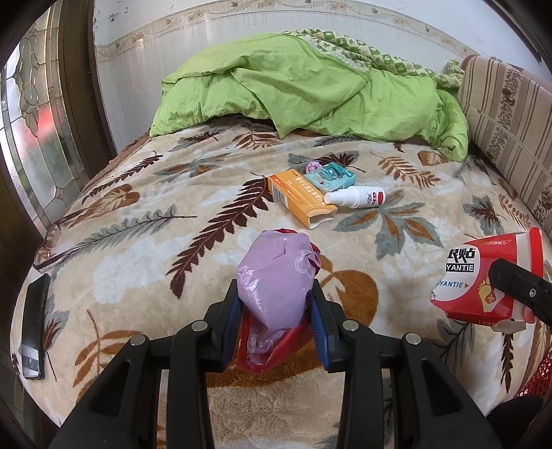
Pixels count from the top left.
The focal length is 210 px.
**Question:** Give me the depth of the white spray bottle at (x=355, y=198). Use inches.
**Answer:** 10.0 inches.

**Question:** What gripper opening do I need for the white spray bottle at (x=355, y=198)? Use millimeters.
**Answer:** 29 millimeters.

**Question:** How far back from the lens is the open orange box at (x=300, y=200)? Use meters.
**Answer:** 0.257 meters.

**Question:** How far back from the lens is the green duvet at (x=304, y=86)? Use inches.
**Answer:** 17.6 inches.

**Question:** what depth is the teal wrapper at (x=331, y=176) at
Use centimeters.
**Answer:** 31.3 centimeters.

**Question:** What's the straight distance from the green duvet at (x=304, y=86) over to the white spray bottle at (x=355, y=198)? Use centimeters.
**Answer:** 37.6 centimeters.

